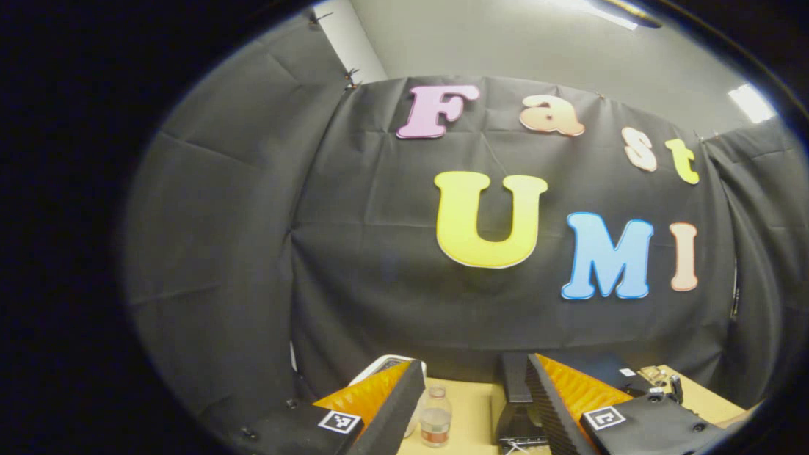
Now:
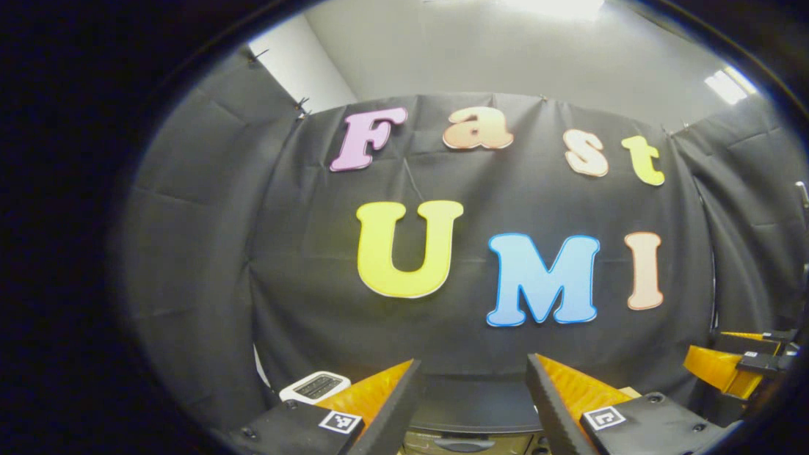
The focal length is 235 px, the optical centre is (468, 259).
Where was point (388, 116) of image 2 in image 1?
[460, 91]
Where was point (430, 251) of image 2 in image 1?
[517, 222]
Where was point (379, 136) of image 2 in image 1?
[452, 109]
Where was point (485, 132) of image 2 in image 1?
[559, 119]
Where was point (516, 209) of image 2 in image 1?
[587, 191]
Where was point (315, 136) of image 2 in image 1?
[374, 104]
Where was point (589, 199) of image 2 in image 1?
[644, 189]
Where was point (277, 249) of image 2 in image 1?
[329, 216]
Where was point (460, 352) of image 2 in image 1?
[534, 325]
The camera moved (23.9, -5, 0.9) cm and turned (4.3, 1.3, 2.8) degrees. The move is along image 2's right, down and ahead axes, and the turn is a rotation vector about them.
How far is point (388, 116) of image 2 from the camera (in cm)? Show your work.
Match in image 1: (460, 91)
Lens distortion: too large to triangulate
Estimated depth ≈ 78.4 cm
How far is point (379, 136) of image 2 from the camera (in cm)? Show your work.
Match in image 1: (452, 109)
Lens distortion: too large to triangulate
Estimated depth ≈ 77.9 cm
